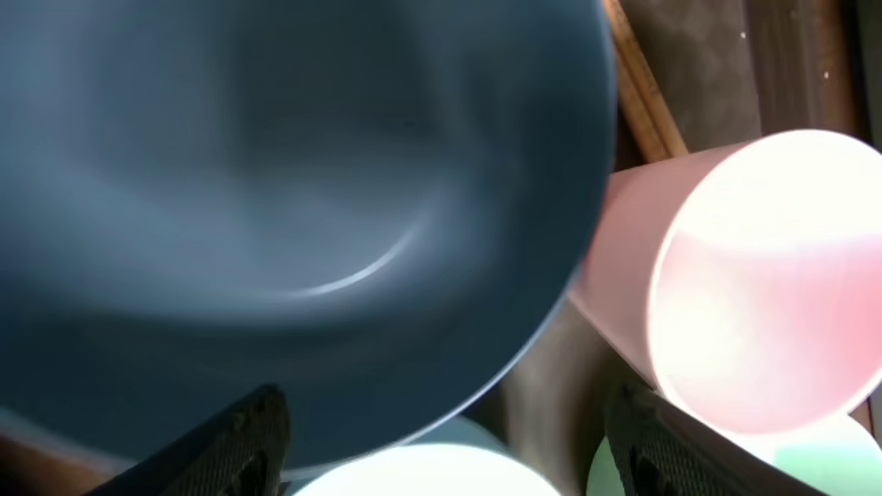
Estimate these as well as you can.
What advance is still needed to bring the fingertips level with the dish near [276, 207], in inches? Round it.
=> 3
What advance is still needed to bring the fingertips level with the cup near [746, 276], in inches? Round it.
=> 2
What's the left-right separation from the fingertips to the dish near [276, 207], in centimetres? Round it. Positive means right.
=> -6
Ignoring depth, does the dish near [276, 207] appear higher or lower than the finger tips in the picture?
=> higher
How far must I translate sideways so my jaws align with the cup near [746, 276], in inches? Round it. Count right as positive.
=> 4
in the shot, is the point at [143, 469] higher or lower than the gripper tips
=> lower
